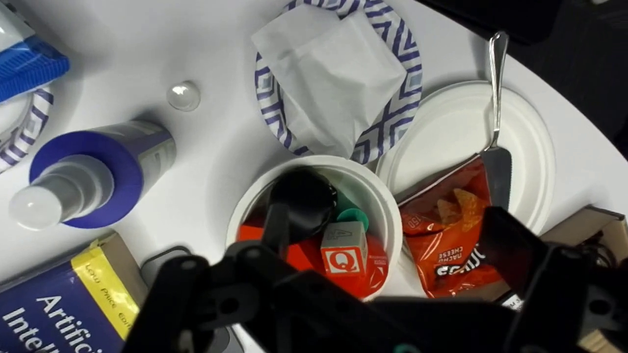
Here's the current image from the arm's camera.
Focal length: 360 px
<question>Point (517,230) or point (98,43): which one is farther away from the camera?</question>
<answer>Point (98,43).</answer>
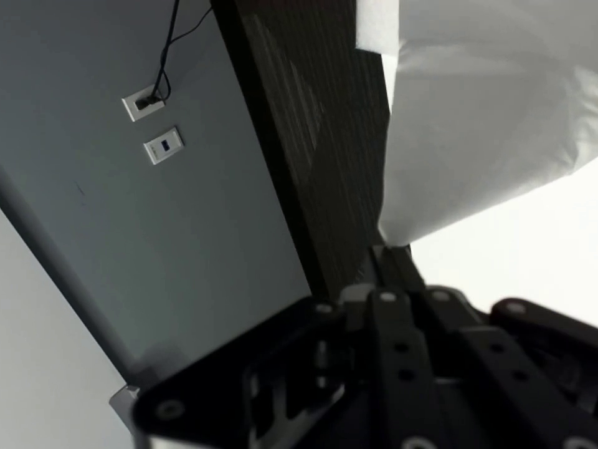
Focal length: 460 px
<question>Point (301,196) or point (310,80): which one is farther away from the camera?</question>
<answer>Point (301,196).</answer>
